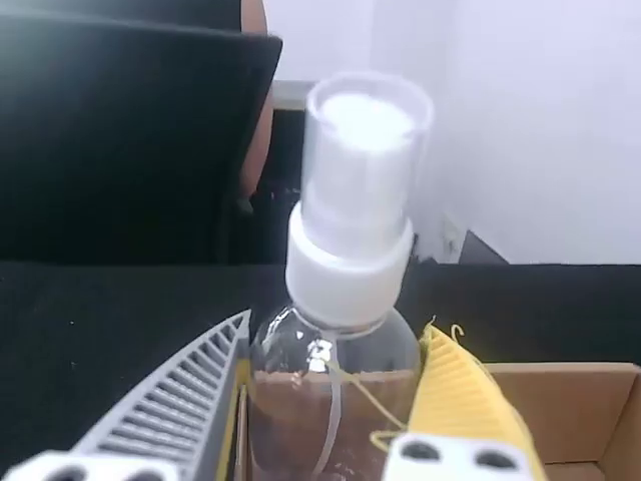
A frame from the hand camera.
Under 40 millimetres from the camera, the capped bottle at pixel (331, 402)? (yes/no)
No.
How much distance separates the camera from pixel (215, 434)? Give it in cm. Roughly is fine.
9 centimetres.
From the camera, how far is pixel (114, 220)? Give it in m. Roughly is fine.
0.54 metres.
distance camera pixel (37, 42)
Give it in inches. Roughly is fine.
17 inches.
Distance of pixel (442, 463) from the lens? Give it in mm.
70 millimetres.
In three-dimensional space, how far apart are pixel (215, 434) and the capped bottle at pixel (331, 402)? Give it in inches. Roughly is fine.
1 inch.
